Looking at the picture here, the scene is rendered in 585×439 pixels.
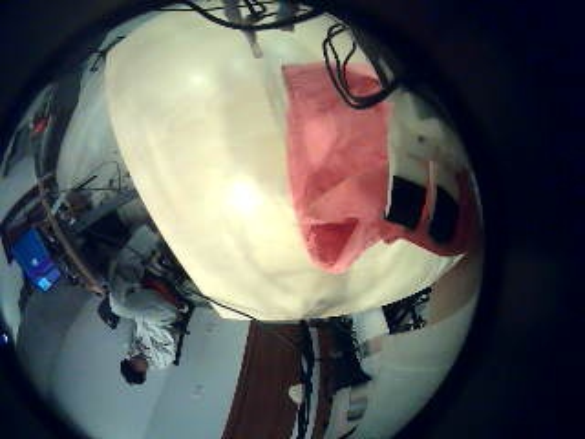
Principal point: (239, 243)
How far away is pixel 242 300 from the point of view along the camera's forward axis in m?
0.294

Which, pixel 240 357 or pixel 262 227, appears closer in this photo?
pixel 262 227

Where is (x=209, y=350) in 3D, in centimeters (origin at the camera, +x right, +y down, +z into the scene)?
(-34.7, 124.5, 131.5)

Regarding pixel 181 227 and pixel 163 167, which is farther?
pixel 181 227

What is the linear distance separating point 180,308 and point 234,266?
104.1 cm

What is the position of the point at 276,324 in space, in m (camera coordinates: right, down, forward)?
(0.429, 0.928, 1.387)

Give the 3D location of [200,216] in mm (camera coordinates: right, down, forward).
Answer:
(-55, -37, 186)

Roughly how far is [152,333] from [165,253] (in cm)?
87.2

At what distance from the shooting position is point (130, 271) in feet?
2.667

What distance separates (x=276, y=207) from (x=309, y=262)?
0.102 meters

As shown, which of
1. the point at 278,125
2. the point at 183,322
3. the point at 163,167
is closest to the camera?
the point at 278,125

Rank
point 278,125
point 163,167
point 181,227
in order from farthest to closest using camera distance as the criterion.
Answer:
point 181,227, point 163,167, point 278,125

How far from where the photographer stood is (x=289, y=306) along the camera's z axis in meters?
0.273

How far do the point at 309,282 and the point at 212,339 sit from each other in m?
1.691

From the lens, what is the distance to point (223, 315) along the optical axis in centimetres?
36.8

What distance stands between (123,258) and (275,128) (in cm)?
113.0

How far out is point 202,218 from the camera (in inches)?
7.34

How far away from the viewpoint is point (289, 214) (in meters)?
0.157

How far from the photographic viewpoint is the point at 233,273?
9.55 inches

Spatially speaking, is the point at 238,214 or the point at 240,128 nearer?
the point at 240,128

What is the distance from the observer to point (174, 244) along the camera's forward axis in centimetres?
23.0

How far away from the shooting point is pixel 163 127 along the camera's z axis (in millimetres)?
118

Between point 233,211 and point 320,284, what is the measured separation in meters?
0.196
